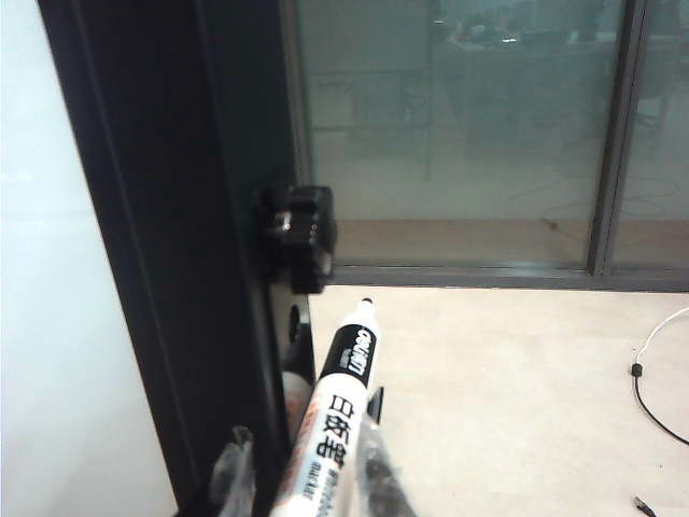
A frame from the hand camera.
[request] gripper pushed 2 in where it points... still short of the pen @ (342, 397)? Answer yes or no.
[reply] no
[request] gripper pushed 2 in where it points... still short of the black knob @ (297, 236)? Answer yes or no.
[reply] no
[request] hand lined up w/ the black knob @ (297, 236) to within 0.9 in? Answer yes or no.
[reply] no
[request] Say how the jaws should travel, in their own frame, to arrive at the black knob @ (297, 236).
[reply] left: 0.1 in, up: 1.5 in, forward: 0.7 in
